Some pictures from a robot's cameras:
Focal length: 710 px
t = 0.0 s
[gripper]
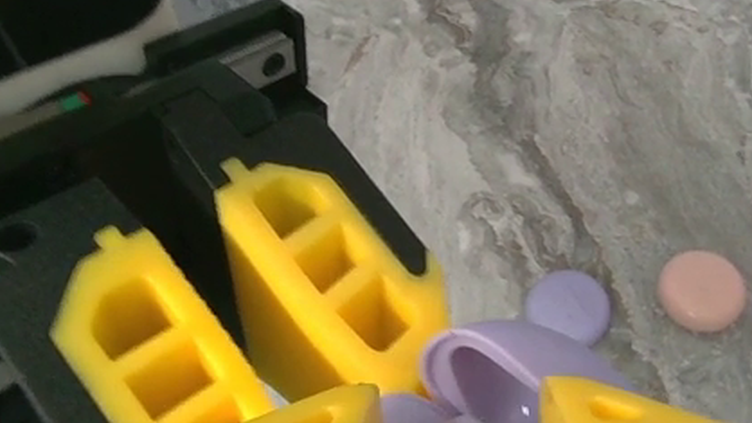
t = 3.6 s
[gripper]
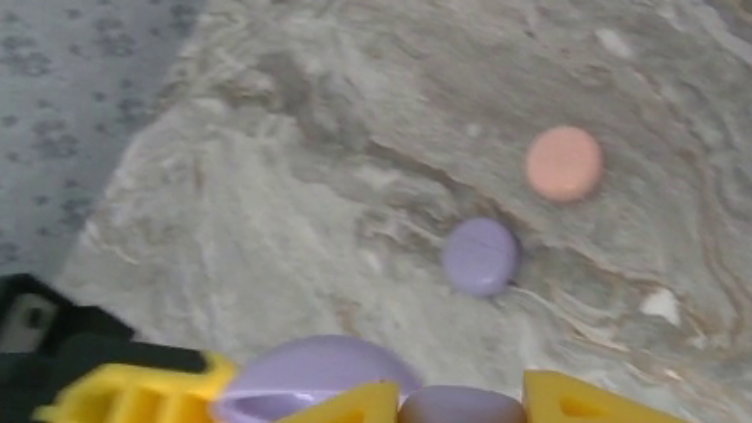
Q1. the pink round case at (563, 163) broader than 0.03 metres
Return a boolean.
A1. true

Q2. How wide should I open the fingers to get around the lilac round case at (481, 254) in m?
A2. about 0.050 metres

